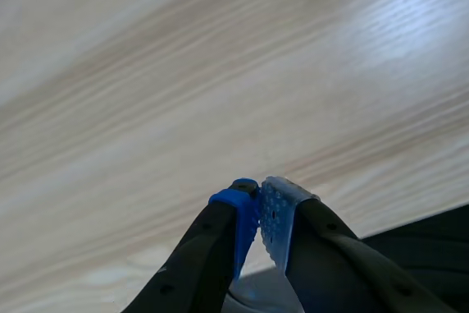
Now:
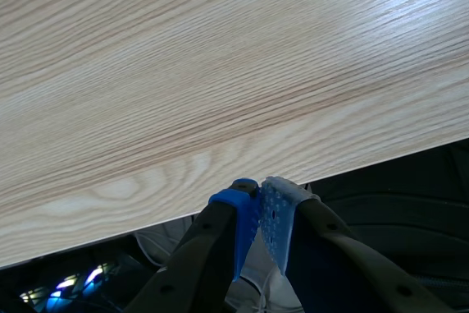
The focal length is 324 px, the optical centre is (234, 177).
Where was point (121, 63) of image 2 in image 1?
[149, 138]
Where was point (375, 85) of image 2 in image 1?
[395, 147]
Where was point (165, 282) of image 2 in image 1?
on the gripper
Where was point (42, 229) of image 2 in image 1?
[79, 299]
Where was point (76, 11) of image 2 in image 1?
[105, 92]
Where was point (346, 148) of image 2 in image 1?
[373, 210]
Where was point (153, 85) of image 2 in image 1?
[180, 157]
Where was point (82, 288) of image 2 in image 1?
out of view
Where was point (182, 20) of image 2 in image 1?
[204, 96]
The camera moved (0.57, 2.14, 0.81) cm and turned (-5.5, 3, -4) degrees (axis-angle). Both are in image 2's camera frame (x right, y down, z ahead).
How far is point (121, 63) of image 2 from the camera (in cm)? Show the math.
In image 1: (149, 138)
Lens distortion: small
Corrected for the turn = (149, 138) rotated by (5.5, -3, 4) degrees = (133, 98)
Disparity in y = 98 - 63 = 35 px
Pixels from centre = 98 - 177 = -79 px
Depth = (focal length * move down - pixels from centre * move ahead) / disparity = (324 * 2.14 - (-79) * 0.81) / 35 = (693.36 - (-63.99)) / 35 = 757.35 / 35 = 21.6 cm
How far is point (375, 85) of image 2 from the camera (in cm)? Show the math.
In image 1: (395, 147)
Lens distortion: small
Corrected for the turn = (395, 147) rotated by (5.5, -3, 4) degrees = (379, 127)
Disparity in y = 127 - 85 = 42 px
Pixels from centre = 127 - 177 = -50 px
Depth = (focal length * move down - pixels from centre * move ahead) / disparity = (324 * 2.14 - (-50) * 0.81) / 42 = (693.36 - (-40.5)) / 42 = 733.86 / 42 = 17.5 cm
